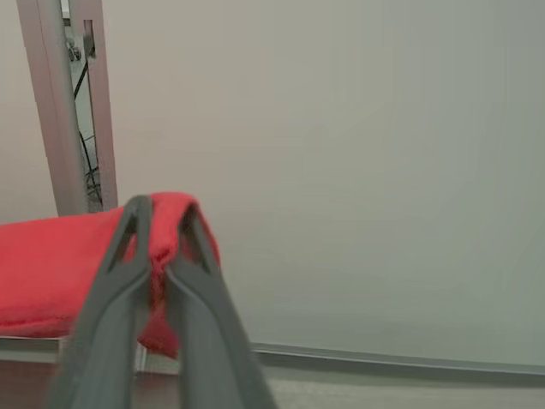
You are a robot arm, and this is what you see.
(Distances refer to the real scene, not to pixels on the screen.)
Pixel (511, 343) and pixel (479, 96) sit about 14.0 inches from each other.
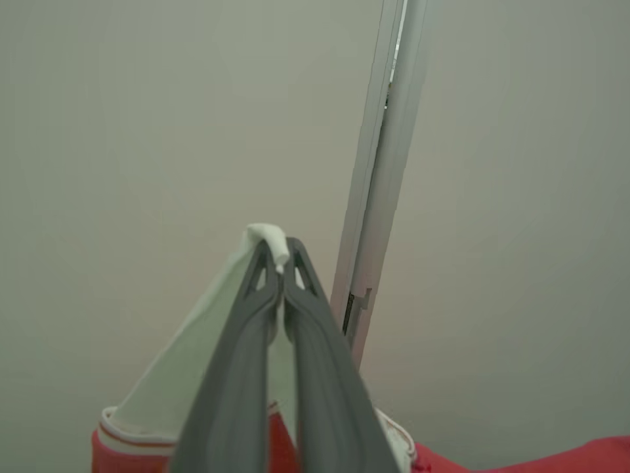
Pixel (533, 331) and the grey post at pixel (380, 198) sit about 16.0 inches from each other.
